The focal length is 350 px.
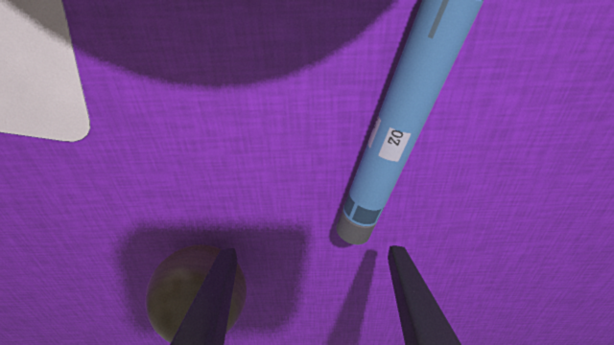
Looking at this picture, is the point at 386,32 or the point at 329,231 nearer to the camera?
the point at 386,32

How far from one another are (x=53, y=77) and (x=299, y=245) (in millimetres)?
117

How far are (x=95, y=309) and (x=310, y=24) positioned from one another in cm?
20.0

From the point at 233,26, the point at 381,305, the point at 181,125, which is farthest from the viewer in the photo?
the point at 381,305

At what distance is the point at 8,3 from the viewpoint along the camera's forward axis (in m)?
0.100

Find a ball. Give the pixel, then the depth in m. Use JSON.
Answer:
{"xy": [183, 287], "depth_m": 0.135}

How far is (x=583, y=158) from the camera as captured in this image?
0.446 feet

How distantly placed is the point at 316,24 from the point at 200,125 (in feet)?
0.177

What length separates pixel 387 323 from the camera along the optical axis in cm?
21.2

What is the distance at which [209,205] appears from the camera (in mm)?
151

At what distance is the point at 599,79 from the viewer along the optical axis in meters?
0.116

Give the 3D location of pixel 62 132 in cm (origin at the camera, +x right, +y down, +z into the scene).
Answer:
(-9.0, -1.5, 12.7)

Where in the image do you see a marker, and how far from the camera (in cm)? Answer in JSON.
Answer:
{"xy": [405, 110], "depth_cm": 10.7}

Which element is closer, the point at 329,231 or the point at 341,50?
the point at 341,50

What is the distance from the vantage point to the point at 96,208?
0.152 metres

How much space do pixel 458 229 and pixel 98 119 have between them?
15.7 centimetres

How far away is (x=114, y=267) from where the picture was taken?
178 mm

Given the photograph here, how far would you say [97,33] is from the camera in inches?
4.18

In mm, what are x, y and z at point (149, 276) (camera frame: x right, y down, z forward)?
(-83, 55, 182)
